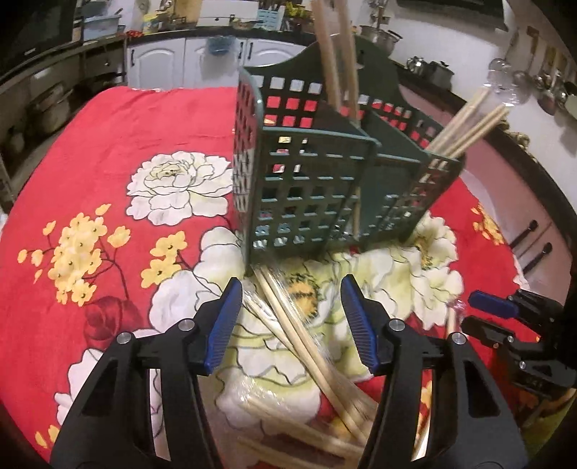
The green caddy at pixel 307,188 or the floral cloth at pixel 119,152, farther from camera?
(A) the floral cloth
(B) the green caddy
(A) the floral cloth
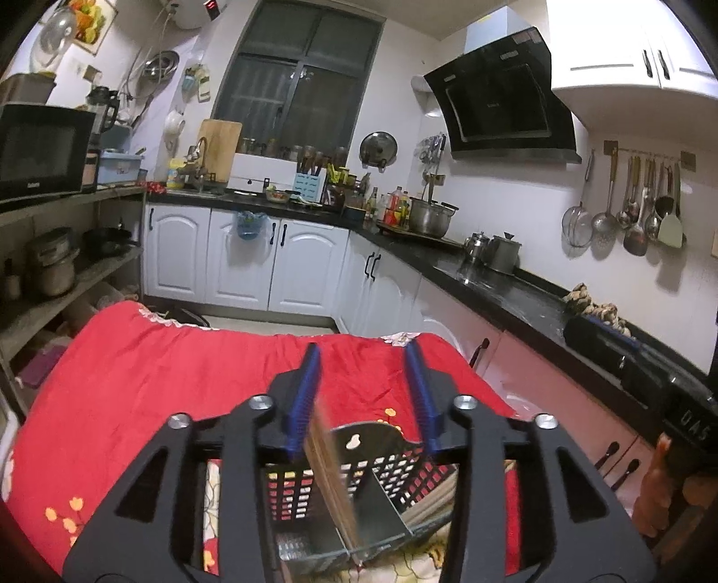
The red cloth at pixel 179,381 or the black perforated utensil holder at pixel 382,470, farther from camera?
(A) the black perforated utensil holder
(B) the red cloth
(B) the red cloth
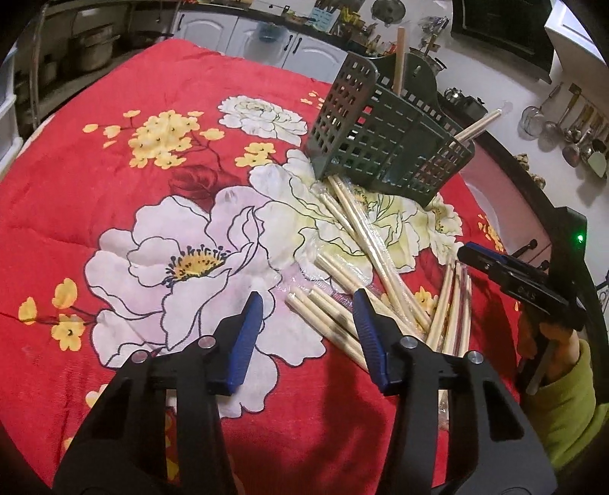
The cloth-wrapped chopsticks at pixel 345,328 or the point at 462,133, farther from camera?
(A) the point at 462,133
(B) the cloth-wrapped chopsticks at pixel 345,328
(A) the point at 462,133
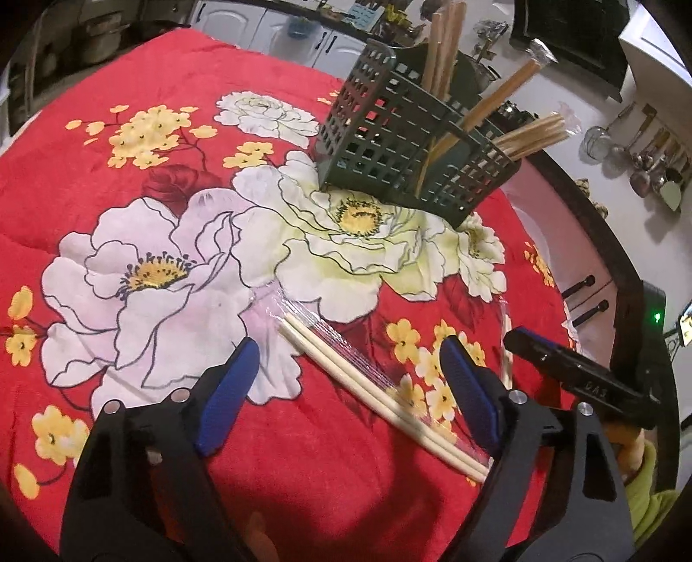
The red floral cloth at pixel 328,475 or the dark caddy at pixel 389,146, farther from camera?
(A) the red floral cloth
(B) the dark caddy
(B) the dark caddy
